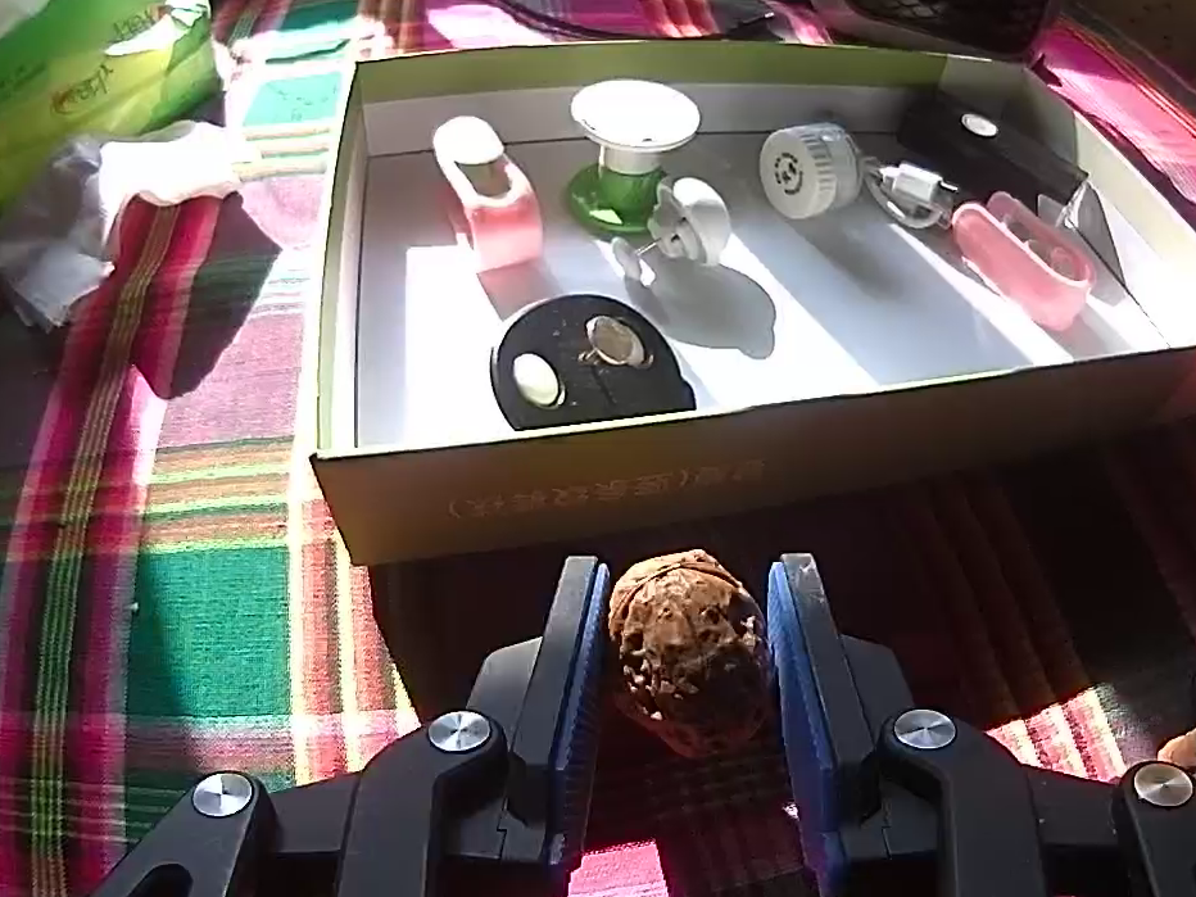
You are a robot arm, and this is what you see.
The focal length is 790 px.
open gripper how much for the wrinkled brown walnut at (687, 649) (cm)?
2.1cm.

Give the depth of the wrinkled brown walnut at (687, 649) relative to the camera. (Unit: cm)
10.1cm.

